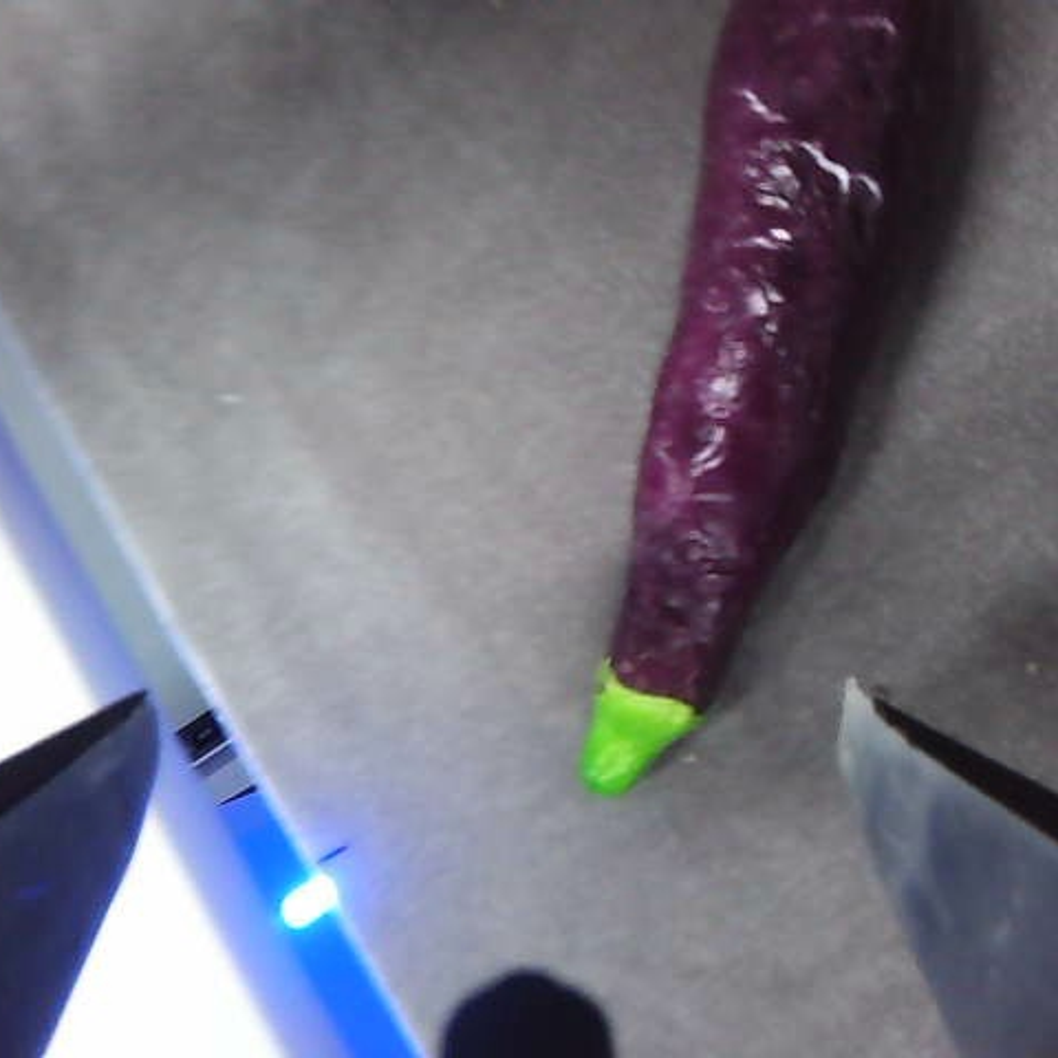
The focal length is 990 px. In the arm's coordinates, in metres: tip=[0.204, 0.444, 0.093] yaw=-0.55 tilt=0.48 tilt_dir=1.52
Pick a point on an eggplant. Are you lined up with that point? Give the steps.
Eggplant: pixel (761, 397)
Spot straight below the gripper: (600, 665)
Offset right in the picture ≈ 0.033 m
Offset up in the picture ≈ 0.052 m
Picture right, in the arm's axes = (cos(yaw), sin(yaw)) = (cos(-0.55), sin(-0.55)) = (0.853, -0.523)
Picture up, in the arm's axes = (-sin(yaw), cos(yaw)) = (0.523, 0.853)
Move = offset right × picture right + offset up × picture up = 0.033 × (0.853, -0.523) + 0.052 × (0.523, 0.853) = (0.055, 0.027) m
New position = tip + move = (0.204, 0.444) + (0.055, 0.027) = (0.259, 0.471) m
Length of the move = √(0.055² + 0.027²) = 0.061 m
Lined up (within 0.02 m)? 0.061 ≥ 0.02, so no
